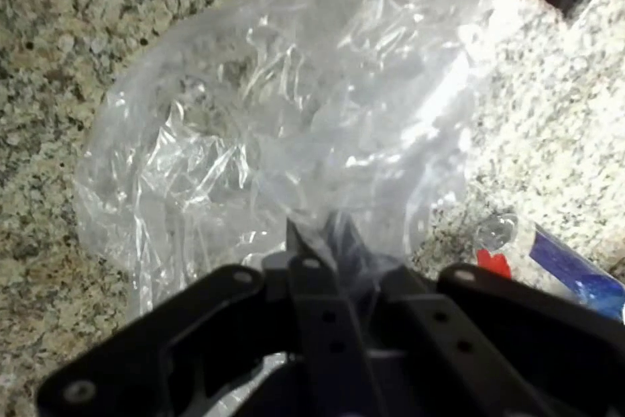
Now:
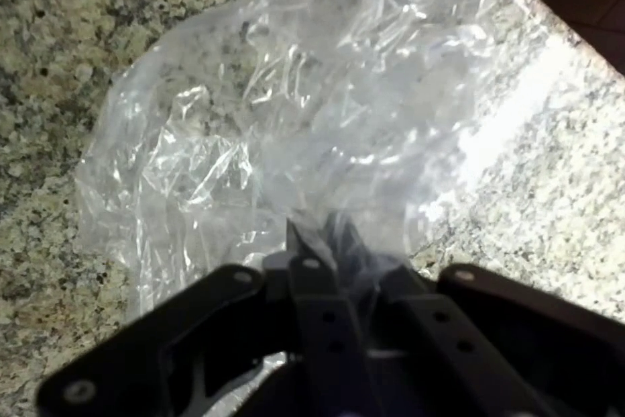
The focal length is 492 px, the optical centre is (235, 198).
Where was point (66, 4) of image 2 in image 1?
out of view
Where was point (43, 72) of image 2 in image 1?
[28, 46]
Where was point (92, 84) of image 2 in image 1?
[75, 53]
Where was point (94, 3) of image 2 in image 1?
out of view
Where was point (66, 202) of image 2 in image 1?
[62, 165]
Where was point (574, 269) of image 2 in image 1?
[525, 186]
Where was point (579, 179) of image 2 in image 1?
[523, 103]
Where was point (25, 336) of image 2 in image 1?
[37, 291]
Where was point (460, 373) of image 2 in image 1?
on the gripper
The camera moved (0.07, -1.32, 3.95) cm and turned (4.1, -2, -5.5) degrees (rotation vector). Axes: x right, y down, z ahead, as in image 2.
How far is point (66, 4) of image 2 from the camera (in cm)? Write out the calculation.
Same point in image 1: out of view, so can't triangulate
Depth ~ 28.6 cm
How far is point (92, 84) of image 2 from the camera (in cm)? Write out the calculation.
Same point in image 1: (75, 53)
Lens distortion: small
With the camera's turn undone = (75, 53) rotated by (-4.1, 2, 5.5) degrees = (109, 78)
Disparity in x = 109 - 92 = 17 px
Pixels from centre = 109 - 235 = -126 px
Depth = (focal length * move right - pixels from centre * move ahead) / disparity = (492 * 0.07 - (-126) * 3.95) / 17 = (34.44 - (-497.7)) / 17 = 532.14 / 17 = 31.3 cm
